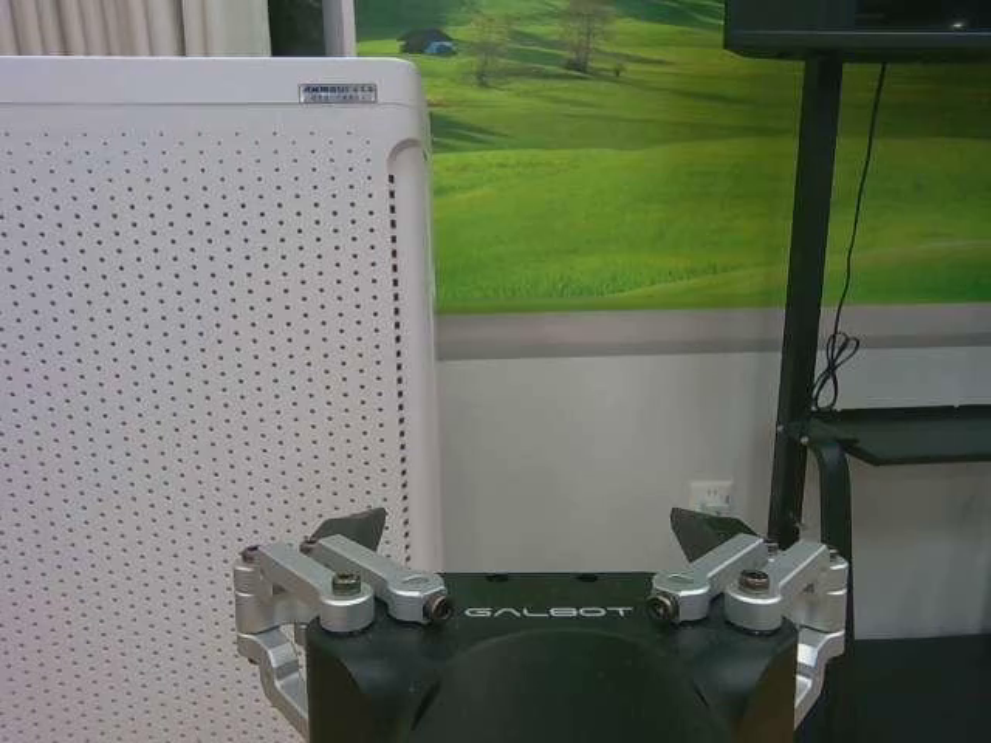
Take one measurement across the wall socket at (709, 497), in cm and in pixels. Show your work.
True span ≈ 8.2 cm
Opposite edges: (689, 497), (731, 497)
Apparent span = 731 - 689 = 42 px
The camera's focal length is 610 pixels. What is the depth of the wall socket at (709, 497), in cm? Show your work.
Distance from the camera = focal length × true span / apparent span = 610 × 8.2 / 42 = 119.1 cm
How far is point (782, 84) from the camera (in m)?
1.04
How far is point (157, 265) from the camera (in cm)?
56.0
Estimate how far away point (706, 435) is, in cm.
116.8
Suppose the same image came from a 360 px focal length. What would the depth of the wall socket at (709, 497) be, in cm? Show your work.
Distance from the camera = focal length × true span / apparent span = 360 × 8.2 / 42 = 70.3 cm
